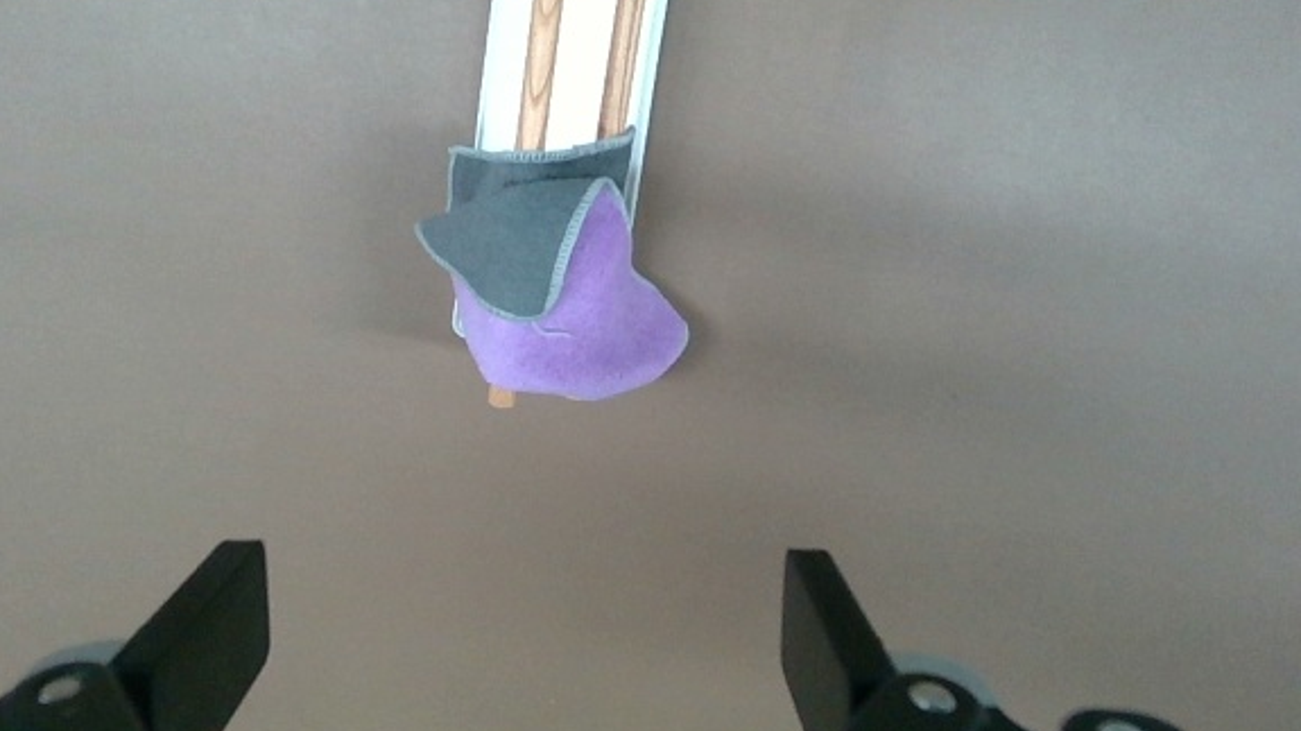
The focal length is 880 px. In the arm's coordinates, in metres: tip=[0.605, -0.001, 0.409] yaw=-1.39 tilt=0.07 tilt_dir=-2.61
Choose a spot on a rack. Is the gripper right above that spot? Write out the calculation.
Rack: pixel (510, 41)
Spot straight below the gripper: (550, 310)
Offset right in the picture: about -0.023 m
Offset up in the picture: about 0.142 m
Picture right, in the arm's axes = (cos(yaw), sin(yaw)) = (cos(-1.39), sin(-1.39)) = (0.180, -0.984)
Picture up, in the arm's axes = (-sin(yaw), cos(yaw)) = (0.984, 0.180)
Move = offset right * picture right + offset up * picture up = -0.023 * (0.180, -0.984) + 0.142 * (0.984, 0.180) = (0.136, 0.048) m
New position = tip + move = (0.605, -0.001) + (0.136, 0.048) = (0.741, 0.047) m
Length of the move = sqrt(0.136^2 + 0.048^2) = 0.144 m
Lined up (within 0.02 m)? 0.144 >= 0.02, so no
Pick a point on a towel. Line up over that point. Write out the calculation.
Towel: pixel (578, 329)
Spot straight below the gripper: (550, 310)
Offset right in the picture: about 0.014 m
Offset up in the picture: about -0.015 m
Picture right, in the arm's axes = (cos(yaw), sin(yaw)) = (cos(-1.39), sin(-1.39)) = (0.180, -0.984)
Picture up, in the arm's axes = (-sin(yaw), cos(yaw)) = (0.984, 0.180)
Move = offset right * picture right + offset up * picture up = 0.014 * (0.180, -0.984) + (-0.015) * (0.984, 0.180) = (-0.012, -0.016) m
New position = tip + move = (0.605, -0.001) + (-0.012, -0.016) = (0.593, -0.017) m
Length of the move = sqrt((-0.012)^2 + (-0.016)^2) = 0.02000 m
Lined up before the move (within 0.02 m)? 0.02000 >= 0.02, so no
